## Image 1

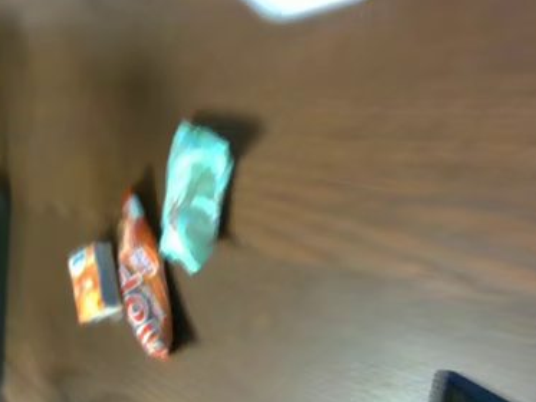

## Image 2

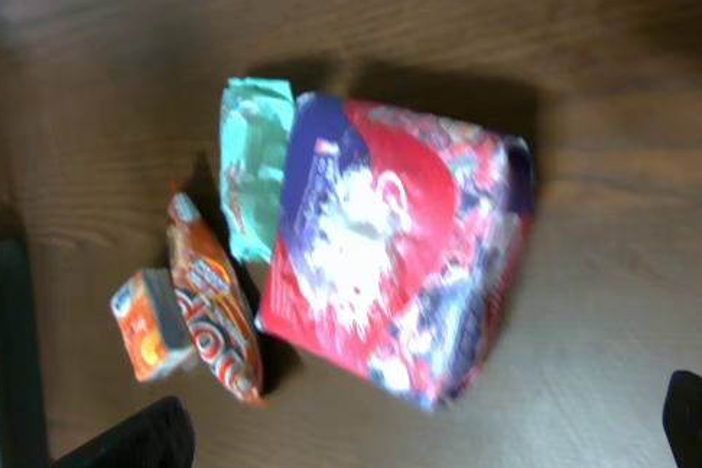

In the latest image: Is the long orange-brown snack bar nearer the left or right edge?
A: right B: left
B
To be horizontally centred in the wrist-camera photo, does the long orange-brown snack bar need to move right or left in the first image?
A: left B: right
B
